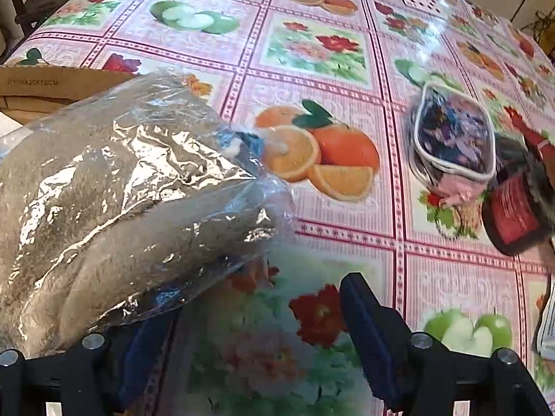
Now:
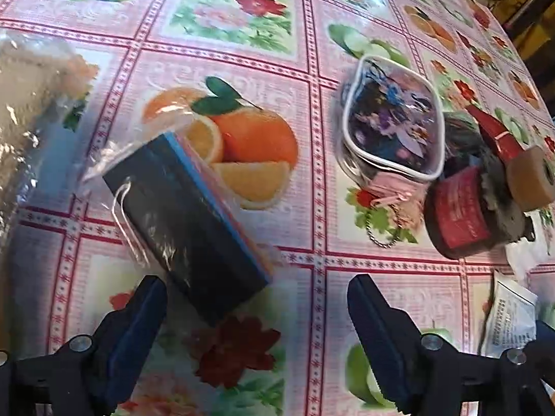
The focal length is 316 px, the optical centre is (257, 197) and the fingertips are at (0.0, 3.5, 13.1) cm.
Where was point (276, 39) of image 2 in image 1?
[354, 71]
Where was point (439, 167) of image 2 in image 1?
[492, 170]
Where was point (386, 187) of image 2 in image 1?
[450, 188]
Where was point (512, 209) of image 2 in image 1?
out of view
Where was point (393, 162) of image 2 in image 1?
[454, 164]
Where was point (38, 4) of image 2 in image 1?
[147, 30]
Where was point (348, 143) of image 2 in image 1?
[419, 150]
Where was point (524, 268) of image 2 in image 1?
out of view
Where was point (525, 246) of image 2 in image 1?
out of view
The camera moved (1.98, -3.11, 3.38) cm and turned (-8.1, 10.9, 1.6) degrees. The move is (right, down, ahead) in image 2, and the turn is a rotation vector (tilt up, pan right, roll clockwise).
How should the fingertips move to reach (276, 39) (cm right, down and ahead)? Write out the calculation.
In image 1: (354, 71)
Lens distortion: large, but it mostly cancels out here
With the camera's turn undone = (354, 71) rotated by (8.1, -10.9, -1.6) degrees = (291, 20)
Parallax in y = 20 − 39 = -19 px
Pixels from centre = 20 − 197 = -177 px
Depth = (focal length × move down − pixels from centre × move ahead) / parallax = (316 × (-3.11) − (-177) × 3.38) / (-19) = (-982.76 − (-598.26)) / (-19) = -384.5 / (-19) = 20.2 cm
Right of the camera ≈ 1.4 cm
Down from the camera ≈ -11.1 cm
From the fingertips = (right, down, depth) − fingertips = (1.4, -11.1, 20.2) − (0.0, 3.5, 13.1) = (1.4, -14.6, 7.1) cm
Between the fingers? no
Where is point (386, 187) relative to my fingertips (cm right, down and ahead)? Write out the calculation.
In image 1: (450, 188)
Lens distortion: large, but it mostly cancels out here
With the camera's turn undone = (450, 188) rotated by (8.1, -10.9, -1.6) degrees = (376, 141)
Parallax in y = 141 − 187 = -46 px
Pixels from centre = 141 − 197 = -56 px
Depth = (focal length × move down − pixels from centre × move ahead) / parallax = (316 × (-3.11) − (-56) × 3.38) / (-46) = (-982.76 − (-189.28)) / (-46) = -793.48 / (-46) = 17.2 cm
Right of the camera ≈ 7.5 cm
Down from the camera ≈ -0.6 cm
From the fingertips = (right, down, depth) − fingertips = (7.5, -0.6, 17.2) − (0.0, 3.5, 13.1) = (7.5, -4.1, 4.1) cm
Between the fingers? no
